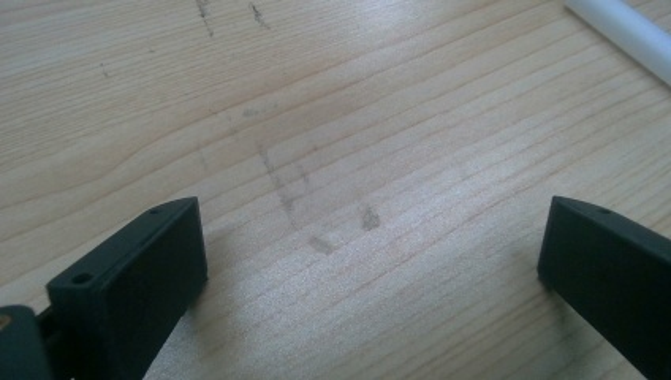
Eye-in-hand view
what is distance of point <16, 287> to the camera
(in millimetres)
About 99 millimeters
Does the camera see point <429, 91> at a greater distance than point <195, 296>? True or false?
True
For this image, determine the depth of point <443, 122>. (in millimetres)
About 122 millimeters
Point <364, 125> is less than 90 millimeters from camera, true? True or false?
False
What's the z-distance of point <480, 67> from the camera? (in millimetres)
About 133 millimeters
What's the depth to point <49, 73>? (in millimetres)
About 133 millimeters
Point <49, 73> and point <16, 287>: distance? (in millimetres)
About 84 millimeters
